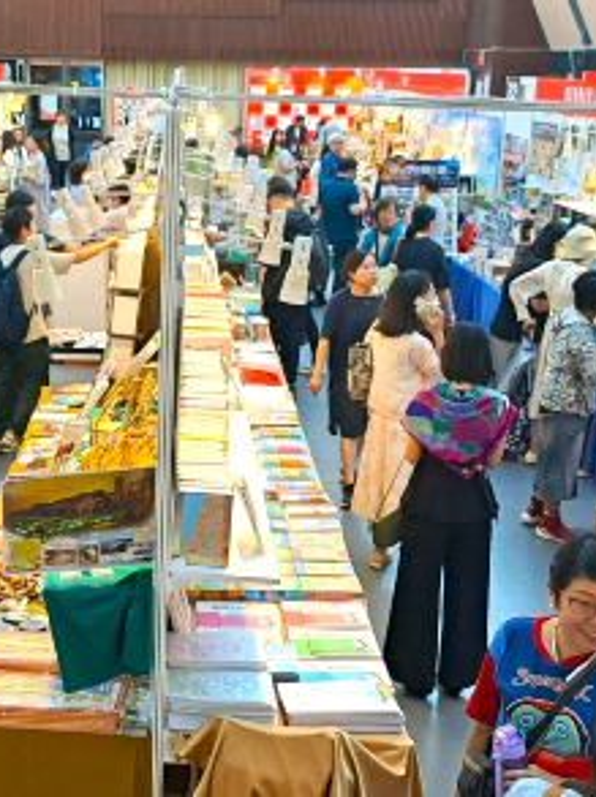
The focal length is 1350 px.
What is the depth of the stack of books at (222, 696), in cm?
352.1
